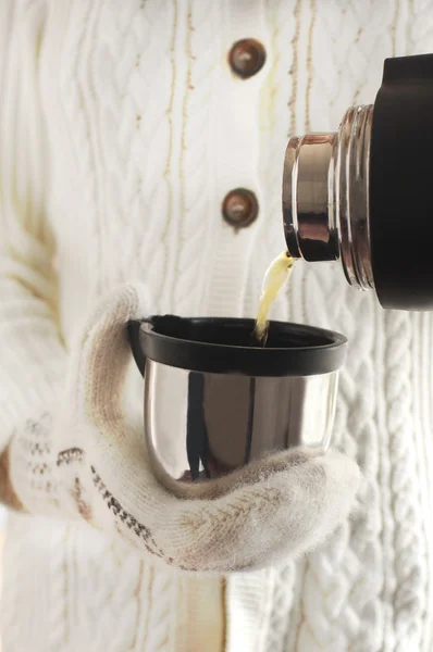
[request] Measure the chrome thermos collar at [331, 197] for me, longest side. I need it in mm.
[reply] Approximately 69 mm.
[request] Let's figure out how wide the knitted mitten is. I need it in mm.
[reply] Approximately 125 mm.
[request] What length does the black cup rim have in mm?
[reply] Approximately 85 mm.
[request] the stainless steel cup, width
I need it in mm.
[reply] Approximately 83 mm.
